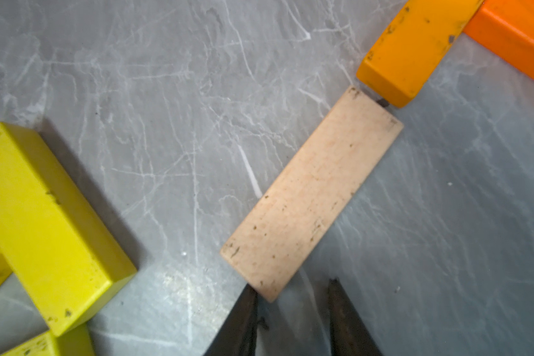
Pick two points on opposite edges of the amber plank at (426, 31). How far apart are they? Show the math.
Physical size ≈ 2.9 cm
Edges: (399, 12), (449, 48)
Size in the image = √((449 − 399)² + (48 − 12)²) = 62 px
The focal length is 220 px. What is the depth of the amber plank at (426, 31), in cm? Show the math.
Depth = focal length × physical size / size in the image = 220 × 2.9 / 62 = 10.3 cm
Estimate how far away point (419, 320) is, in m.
0.098
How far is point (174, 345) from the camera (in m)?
0.099
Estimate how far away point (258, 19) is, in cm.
12.1
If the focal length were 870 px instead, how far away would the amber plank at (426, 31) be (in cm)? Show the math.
Depth = focal length × physical size / size in the image = 870 × 2.9 / 62 = 40.7 cm
